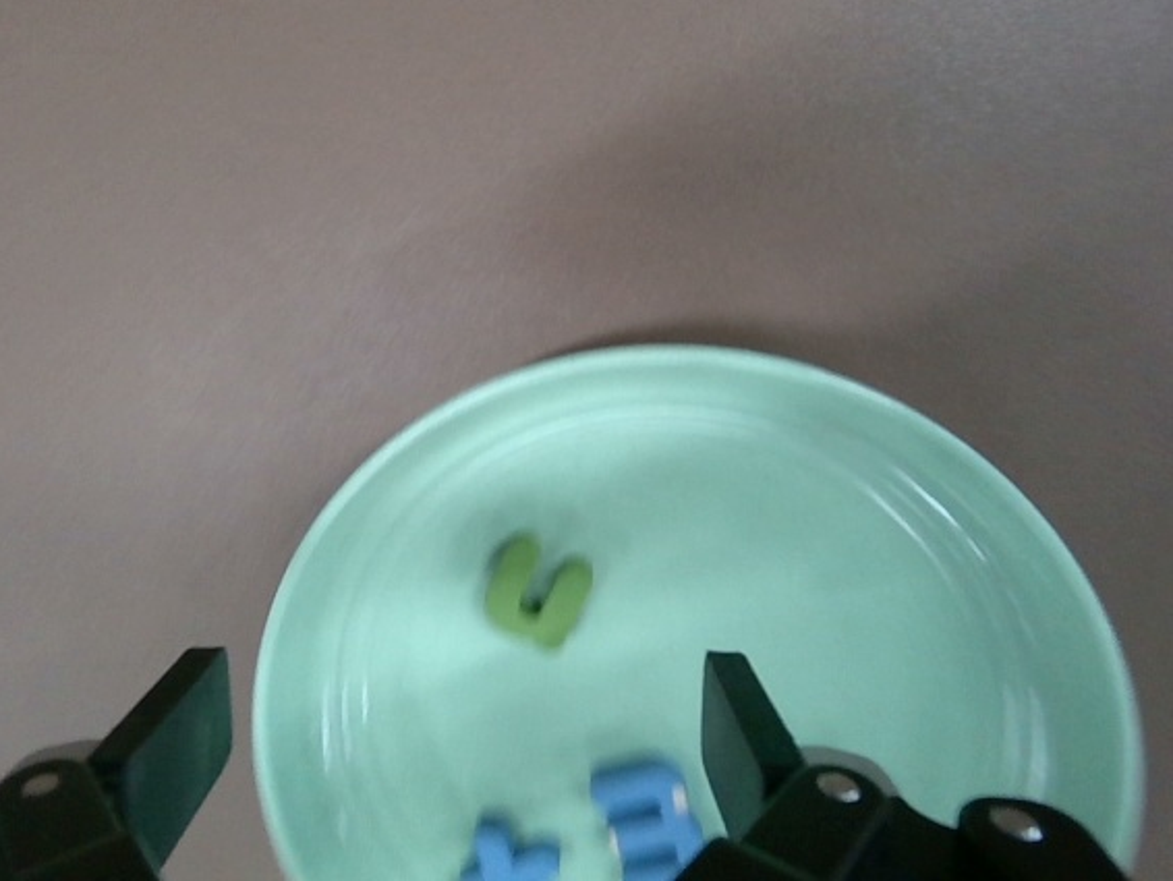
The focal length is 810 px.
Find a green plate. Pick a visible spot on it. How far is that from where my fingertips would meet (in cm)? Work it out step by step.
Where the fingertips would meet: pixel (466, 696), depth ~ 16.4 cm
Green plate: pixel (842, 488), depth ~ 18.9 cm
Forward = object depth - fingertip depth = 18.9 - 16.4 = 2.5 cm
Right of the fingertips ~ 8.7 cm
Down from the fingertips ~ -4.0 cm
Straight-line distance = sqrt(forward**2 + right**2 + down**2) = sqrt(2.5**2 + 8.7**2 + (-4.0)**2) = 9.9 cm
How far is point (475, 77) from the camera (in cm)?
19.3
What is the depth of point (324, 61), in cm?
19.7
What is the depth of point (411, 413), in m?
0.208
